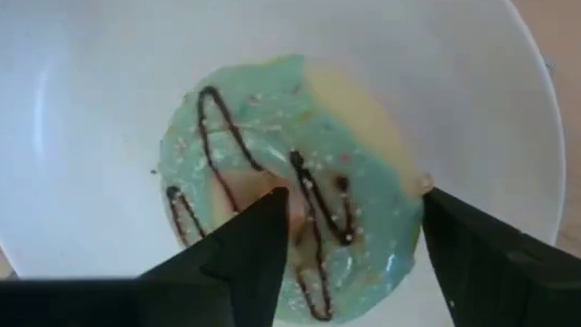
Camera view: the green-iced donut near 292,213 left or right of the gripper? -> left
